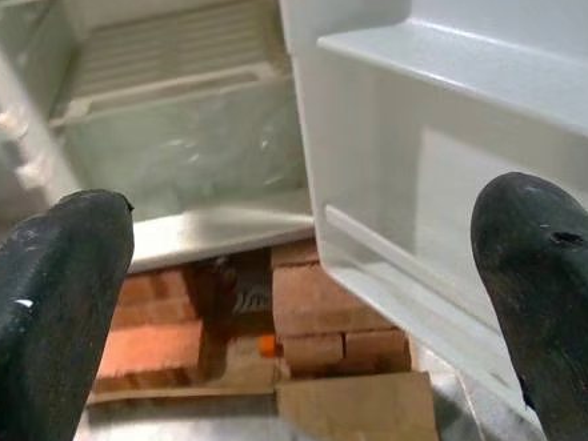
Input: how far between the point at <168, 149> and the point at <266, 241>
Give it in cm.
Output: 20.9 cm.
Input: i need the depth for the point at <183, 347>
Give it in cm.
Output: 91.4 cm.
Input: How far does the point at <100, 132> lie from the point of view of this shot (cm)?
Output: 76.0 cm.
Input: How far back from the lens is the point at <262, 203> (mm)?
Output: 884 mm.
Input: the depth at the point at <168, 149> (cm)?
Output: 80.9 cm.
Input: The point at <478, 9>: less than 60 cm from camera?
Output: Yes.
